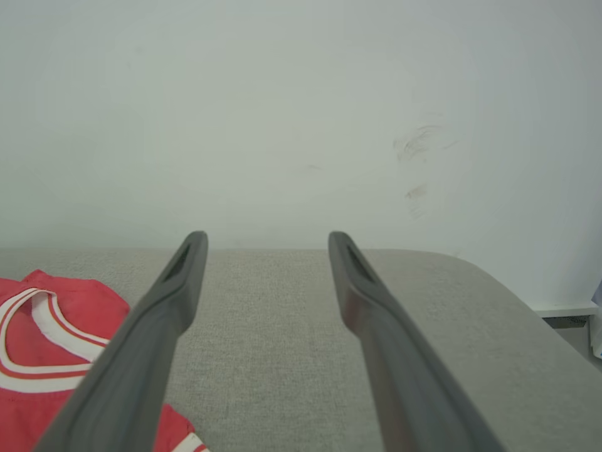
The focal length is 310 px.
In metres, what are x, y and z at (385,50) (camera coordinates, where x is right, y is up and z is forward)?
(0.137, 0.287, 0.511)

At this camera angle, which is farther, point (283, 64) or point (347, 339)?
point (283, 64)

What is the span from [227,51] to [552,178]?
2.171 ft

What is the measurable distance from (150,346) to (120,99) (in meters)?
0.557

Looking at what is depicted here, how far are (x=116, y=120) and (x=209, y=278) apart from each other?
36.0 centimetres

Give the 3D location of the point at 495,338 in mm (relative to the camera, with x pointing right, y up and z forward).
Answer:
(182, -106, 306)

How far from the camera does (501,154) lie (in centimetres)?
61.0

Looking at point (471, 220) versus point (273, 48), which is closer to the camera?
point (273, 48)

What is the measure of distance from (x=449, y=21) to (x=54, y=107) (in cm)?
67.6

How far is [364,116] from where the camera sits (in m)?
0.550

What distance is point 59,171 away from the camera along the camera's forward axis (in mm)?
517

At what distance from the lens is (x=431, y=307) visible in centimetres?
33.7

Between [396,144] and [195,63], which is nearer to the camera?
[195,63]

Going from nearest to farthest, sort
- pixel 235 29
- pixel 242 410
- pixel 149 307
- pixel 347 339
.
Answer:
pixel 149 307 → pixel 242 410 → pixel 347 339 → pixel 235 29

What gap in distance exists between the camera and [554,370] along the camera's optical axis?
0.902ft

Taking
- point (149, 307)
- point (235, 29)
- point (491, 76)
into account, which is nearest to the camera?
point (149, 307)

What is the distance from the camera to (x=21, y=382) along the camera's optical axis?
0.563 feet

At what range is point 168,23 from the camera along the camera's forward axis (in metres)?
0.451

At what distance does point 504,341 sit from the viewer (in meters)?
0.304

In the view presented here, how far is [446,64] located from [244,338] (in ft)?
1.773

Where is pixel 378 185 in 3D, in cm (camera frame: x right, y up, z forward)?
(14.6, 7.8, 60.7)

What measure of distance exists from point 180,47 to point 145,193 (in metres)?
0.264

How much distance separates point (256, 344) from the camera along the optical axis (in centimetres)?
26.2
